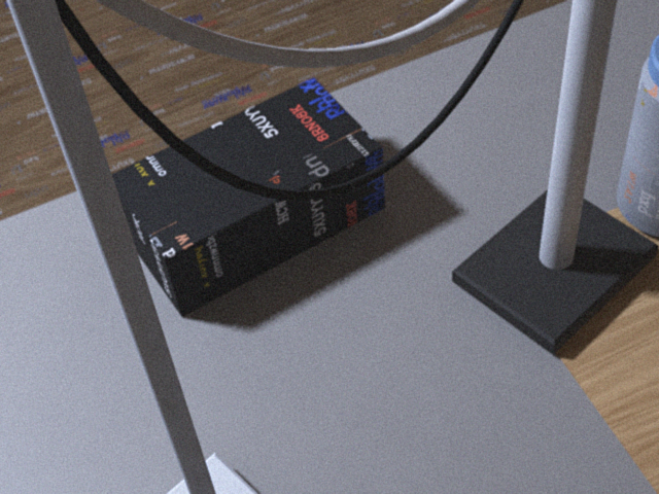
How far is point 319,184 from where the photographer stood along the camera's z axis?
713 mm

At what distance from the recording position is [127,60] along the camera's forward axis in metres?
2.149

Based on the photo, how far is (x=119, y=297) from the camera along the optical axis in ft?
1.328

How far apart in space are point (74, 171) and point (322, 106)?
415mm

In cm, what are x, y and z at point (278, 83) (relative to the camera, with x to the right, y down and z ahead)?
(-9.7, -31.2, 207.6)

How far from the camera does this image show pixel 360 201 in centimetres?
75.0

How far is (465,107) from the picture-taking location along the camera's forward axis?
2.730 feet

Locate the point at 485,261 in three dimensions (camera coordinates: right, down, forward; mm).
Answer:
(103, 10, 715)

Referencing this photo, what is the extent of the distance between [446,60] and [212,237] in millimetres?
285

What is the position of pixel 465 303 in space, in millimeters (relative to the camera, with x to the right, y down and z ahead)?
(90, 37, 716)

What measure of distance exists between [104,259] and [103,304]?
357 mm

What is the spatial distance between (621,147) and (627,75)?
3.13 inches

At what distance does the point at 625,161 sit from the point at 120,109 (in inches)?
58.22

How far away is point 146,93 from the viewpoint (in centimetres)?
208.4

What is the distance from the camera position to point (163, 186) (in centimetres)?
71.4

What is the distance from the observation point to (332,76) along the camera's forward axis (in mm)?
2079

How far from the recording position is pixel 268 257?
0.733 m

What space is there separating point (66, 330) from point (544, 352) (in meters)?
0.313
